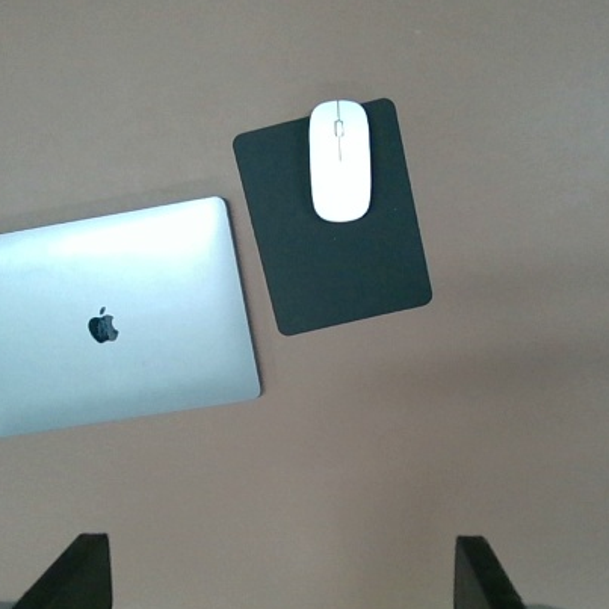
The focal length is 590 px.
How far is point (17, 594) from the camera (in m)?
0.689
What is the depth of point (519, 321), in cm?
61.5
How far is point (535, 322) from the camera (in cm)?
61.6
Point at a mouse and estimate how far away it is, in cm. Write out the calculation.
Position in the image: (339, 141)
Edge pixels: (337, 100), (343, 221)
Apparent size = √((343 − 337)² + (221 − 100)²) = 121 px
Real size ≈ 11.2 cm
Depth = focal length × real size / apparent size = 590 × 11.2 / 121 = 54.6 cm
